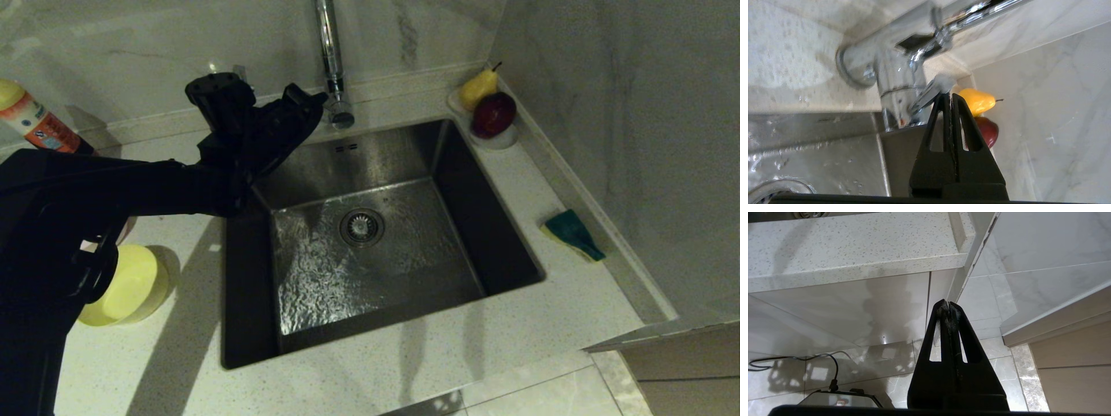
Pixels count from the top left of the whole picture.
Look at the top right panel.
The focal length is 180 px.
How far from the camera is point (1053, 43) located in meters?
0.436

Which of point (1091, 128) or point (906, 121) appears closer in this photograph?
point (906, 121)

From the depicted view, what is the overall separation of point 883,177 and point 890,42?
1.271 feet

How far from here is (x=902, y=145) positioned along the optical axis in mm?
457

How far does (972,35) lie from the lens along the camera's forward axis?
31.5 cm

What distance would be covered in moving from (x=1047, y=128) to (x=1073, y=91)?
10.0 centimetres

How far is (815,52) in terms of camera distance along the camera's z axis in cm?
16.5

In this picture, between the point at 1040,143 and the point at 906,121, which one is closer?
the point at 906,121

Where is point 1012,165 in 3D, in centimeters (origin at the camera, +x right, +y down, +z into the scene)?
(20.9, 15.3, 46.1)

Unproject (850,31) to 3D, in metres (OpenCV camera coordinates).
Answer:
(-0.085, -0.079, 0.195)

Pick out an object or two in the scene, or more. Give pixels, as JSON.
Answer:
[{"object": "tap lever", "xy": [932, 90]}]

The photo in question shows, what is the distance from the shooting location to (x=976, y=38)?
330mm

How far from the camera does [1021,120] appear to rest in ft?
1.504

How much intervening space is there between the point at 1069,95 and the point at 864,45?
45.2cm

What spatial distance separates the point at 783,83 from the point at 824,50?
55 millimetres

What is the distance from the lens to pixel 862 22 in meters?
0.189

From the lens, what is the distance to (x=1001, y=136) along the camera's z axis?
47.6cm
